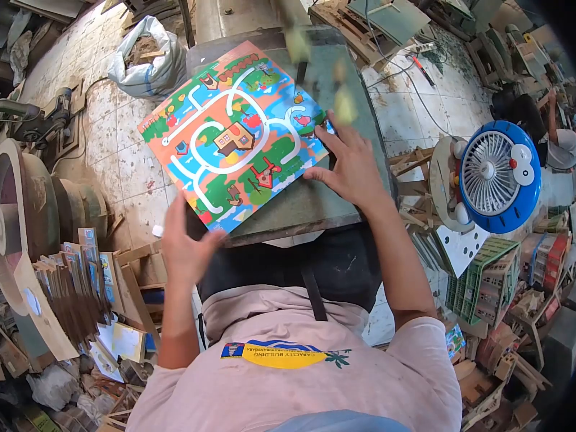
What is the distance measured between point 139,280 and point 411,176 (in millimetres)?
1484

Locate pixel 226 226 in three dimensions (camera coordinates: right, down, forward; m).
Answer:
(-0.106, 0.018, 0.376)

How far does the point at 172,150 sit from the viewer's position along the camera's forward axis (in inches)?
14.39

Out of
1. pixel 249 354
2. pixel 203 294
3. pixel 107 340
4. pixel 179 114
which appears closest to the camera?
pixel 249 354

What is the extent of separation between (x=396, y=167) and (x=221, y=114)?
653mm

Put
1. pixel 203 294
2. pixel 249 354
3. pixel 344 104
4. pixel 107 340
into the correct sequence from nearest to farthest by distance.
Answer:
pixel 344 104 < pixel 249 354 < pixel 203 294 < pixel 107 340

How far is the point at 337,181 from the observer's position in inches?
14.12

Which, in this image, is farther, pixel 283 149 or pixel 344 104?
pixel 283 149

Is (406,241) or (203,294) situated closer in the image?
(406,241)

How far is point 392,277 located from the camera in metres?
0.346

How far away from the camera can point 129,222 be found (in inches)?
40.42

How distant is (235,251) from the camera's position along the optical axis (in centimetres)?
48.6

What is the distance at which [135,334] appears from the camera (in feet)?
1.695

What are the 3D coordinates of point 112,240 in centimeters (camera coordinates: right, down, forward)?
(-102.2, 14.0, 99.4)

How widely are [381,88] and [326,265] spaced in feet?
3.729

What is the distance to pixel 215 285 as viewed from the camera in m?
0.477

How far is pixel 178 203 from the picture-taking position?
1.124 feet

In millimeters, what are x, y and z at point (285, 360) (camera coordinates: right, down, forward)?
(1, 196, 256)

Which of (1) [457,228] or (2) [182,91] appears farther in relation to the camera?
(1) [457,228]

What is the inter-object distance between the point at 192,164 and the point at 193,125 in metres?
0.079

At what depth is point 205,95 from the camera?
0.362 metres

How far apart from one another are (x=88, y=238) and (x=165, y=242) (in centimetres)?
48.9

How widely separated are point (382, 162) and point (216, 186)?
31.6cm
